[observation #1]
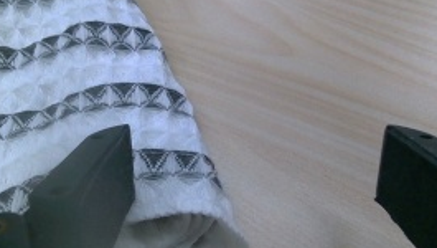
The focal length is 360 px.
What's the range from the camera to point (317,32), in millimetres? Roughly 179 millimetres.
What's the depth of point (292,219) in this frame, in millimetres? Roughly 127 millimetres.
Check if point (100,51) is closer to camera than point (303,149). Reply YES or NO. NO.
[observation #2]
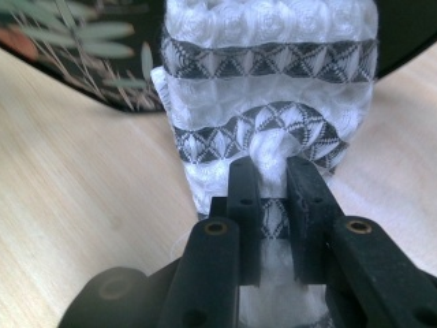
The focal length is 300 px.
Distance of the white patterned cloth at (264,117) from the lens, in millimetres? Roughly 99 millimetres.
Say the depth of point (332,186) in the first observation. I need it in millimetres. Roughly 133 millimetres.
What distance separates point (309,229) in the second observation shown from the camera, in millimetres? Roughly 75 millimetres.
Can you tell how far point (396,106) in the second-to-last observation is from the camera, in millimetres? Roughly 151 millimetres.
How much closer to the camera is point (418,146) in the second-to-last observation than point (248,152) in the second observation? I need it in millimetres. 23 millimetres.
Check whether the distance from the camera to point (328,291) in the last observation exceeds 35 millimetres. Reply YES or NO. YES.
